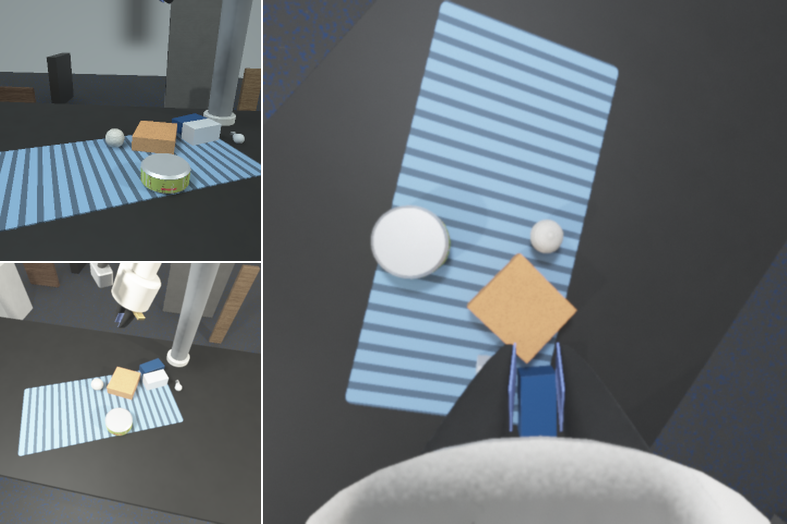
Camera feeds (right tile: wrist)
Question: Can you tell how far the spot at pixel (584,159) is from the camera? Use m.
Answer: The depth is 0.418m.

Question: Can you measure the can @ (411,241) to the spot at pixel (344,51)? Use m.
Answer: About 0.244m apart.

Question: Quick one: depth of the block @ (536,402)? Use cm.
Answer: Looks like 38.3cm.

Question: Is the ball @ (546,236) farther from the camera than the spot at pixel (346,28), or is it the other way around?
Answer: The spot at pixel (346,28) is more distant.

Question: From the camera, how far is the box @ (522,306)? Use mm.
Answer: Depth: 375mm.

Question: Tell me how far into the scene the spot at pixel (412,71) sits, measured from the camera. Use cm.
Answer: Its depth is about 38.2cm.

